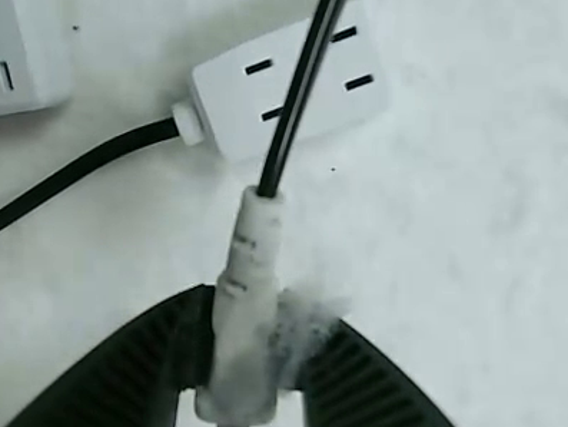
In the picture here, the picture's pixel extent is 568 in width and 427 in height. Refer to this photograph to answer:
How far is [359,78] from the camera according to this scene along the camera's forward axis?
0.158 metres

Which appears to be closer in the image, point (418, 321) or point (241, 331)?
point (241, 331)

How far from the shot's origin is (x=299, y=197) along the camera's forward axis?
18.2 cm

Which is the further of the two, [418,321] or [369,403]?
[418,321]

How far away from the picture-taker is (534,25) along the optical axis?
0.175 metres

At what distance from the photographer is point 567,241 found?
0.183 meters

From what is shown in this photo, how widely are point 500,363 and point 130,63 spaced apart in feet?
0.443

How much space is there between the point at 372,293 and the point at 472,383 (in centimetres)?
4.0

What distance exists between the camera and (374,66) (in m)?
0.158

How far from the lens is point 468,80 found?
17.7 centimetres

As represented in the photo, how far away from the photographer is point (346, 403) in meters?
0.103

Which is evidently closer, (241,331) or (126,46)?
(241,331)

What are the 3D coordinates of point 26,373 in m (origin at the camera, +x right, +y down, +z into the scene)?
(-0.076, 0.047, 0.190)

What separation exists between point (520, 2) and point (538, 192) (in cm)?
5.1

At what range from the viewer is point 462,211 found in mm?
182

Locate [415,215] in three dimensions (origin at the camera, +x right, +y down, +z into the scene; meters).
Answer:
(0.037, 0.001, 0.182)

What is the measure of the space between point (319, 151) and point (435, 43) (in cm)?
4.2
